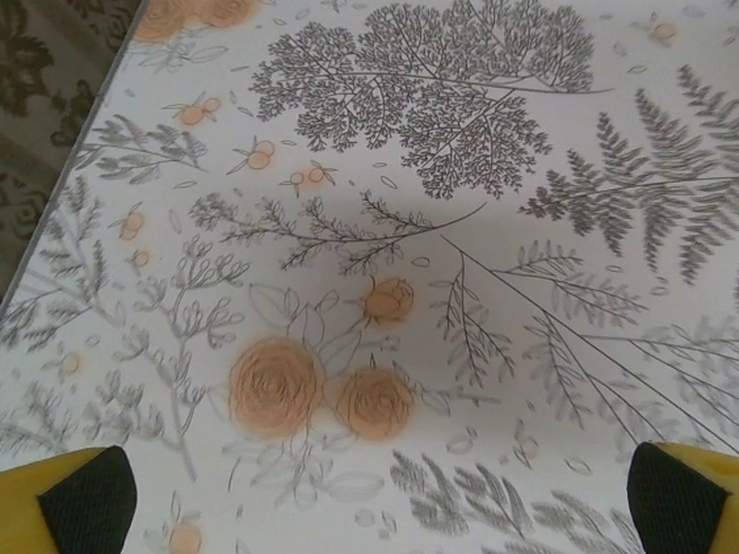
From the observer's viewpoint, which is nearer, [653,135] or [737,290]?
[737,290]

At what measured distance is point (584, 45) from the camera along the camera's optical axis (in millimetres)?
220

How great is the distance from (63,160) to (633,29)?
1.088 ft

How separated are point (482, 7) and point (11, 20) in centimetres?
25.7

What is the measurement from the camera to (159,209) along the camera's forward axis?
24.1cm

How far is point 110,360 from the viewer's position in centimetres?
22.1

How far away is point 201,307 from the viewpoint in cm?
22.0

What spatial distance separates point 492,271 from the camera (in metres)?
0.20

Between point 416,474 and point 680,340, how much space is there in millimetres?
103

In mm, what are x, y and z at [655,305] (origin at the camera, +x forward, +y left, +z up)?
(181, -102, -10)

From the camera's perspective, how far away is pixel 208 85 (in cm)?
25.8

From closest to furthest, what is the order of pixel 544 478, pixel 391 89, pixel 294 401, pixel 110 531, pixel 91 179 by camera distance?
pixel 110 531 < pixel 544 478 < pixel 294 401 < pixel 391 89 < pixel 91 179

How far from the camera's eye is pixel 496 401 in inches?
7.19

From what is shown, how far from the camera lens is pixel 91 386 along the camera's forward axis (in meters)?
0.22

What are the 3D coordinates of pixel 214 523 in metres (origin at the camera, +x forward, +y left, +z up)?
(0.190, 0.058, -0.093)

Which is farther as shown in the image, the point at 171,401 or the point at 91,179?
the point at 91,179

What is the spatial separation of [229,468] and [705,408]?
0.17m

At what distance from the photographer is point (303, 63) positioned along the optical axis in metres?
0.25

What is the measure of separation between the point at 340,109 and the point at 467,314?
4.43 inches

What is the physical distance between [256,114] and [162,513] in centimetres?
17.9

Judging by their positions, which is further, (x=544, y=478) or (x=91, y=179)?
(x=91, y=179)

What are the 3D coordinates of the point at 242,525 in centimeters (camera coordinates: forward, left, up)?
(18.8, 4.7, -9.3)

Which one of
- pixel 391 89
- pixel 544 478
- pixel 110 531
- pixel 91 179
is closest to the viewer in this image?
pixel 110 531
